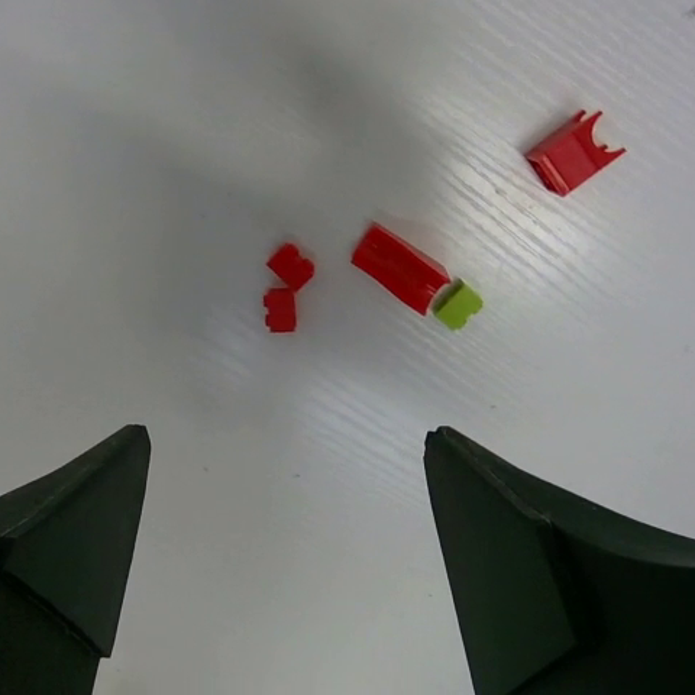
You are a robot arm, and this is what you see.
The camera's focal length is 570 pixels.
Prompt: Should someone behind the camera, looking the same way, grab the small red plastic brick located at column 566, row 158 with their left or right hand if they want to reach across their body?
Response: left

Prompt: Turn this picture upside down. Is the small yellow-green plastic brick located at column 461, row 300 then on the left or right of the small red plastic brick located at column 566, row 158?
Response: right

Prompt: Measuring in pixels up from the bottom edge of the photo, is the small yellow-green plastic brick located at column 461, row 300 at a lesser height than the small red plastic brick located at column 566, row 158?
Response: yes

